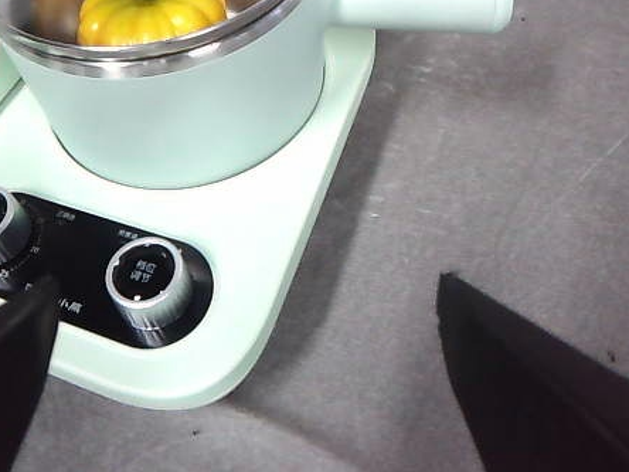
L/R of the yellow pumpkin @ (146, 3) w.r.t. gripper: Left
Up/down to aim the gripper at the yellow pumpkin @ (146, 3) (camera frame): Up
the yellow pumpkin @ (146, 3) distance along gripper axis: 214 mm
